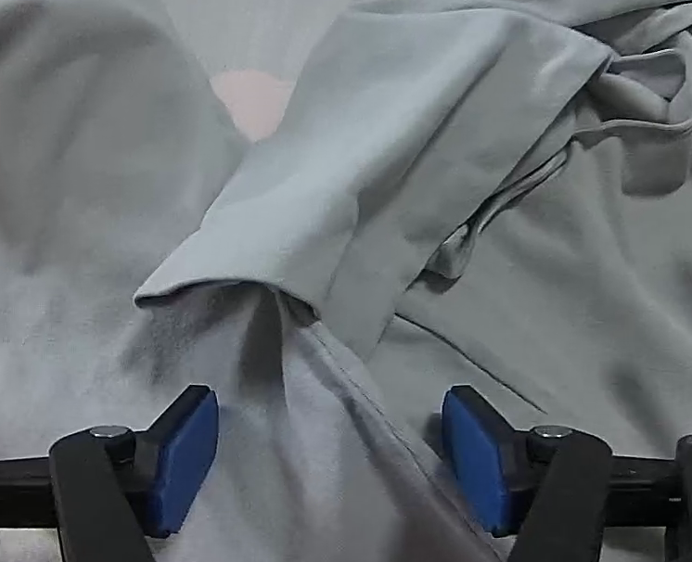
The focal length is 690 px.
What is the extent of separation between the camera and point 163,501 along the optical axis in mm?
99

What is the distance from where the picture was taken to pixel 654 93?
0.832 feet

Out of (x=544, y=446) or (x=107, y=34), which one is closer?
(x=544, y=446)

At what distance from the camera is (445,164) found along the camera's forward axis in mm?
191

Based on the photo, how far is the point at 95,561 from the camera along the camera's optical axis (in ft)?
0.23

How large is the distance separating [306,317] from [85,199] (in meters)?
0.08

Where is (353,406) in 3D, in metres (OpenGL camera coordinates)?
(0.002, -0.028, -0.150)

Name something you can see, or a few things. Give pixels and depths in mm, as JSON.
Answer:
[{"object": "pale grey long-sleeved garment", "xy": [469, 37], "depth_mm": 198}]

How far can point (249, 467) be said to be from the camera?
15.8cm

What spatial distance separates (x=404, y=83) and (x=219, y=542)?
0.13m

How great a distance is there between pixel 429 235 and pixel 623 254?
8.9 centimetres

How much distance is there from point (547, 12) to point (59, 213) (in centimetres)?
20.2

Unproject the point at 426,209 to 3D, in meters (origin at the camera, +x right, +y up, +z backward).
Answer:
(0.022, 0.019, -0.187)

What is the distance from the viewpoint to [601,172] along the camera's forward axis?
24.1 centimetres

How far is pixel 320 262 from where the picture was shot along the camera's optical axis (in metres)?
0.15

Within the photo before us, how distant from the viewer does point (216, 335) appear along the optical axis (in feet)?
0.56

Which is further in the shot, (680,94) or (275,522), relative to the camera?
(680,94)

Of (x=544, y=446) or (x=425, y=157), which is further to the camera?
(x=425, y=157)
